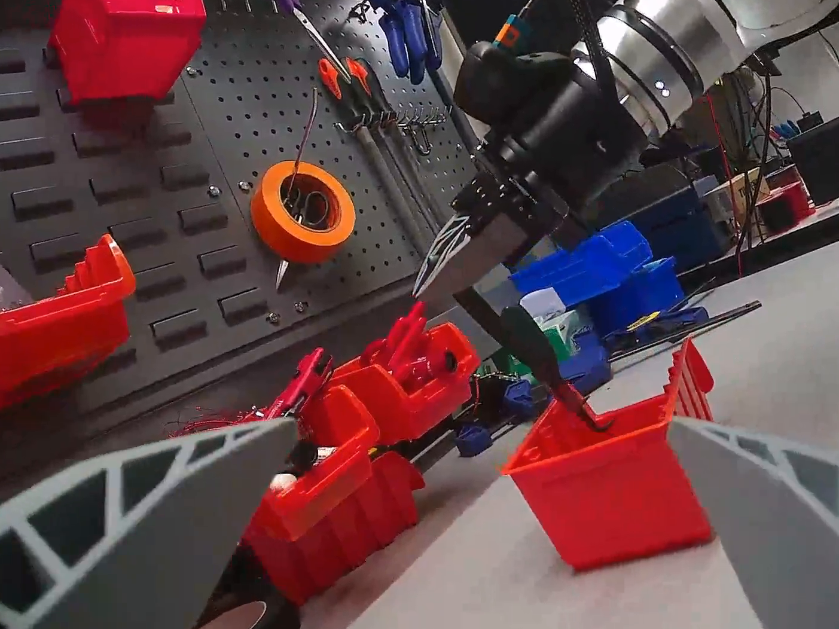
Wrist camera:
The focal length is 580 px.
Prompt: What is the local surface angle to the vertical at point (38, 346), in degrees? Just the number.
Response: 46

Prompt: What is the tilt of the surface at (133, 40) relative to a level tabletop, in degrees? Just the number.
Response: 7

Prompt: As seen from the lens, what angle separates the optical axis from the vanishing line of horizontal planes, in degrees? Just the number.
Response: 1

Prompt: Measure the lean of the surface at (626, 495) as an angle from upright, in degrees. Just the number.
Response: 10

